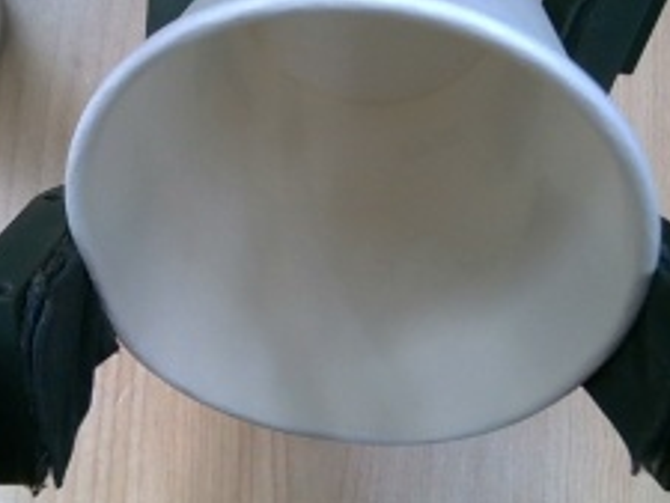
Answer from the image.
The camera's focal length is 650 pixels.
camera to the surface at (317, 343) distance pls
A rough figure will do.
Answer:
101 millimetres
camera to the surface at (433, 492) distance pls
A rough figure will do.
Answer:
202 millimetres
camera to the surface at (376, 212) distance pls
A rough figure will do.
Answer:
126 millimetres
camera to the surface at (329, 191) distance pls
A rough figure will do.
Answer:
130 millimetres
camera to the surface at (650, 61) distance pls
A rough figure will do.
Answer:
228 millimetres
